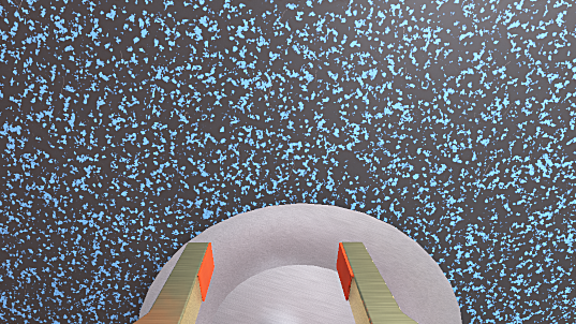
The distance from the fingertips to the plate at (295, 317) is 13.0cm.
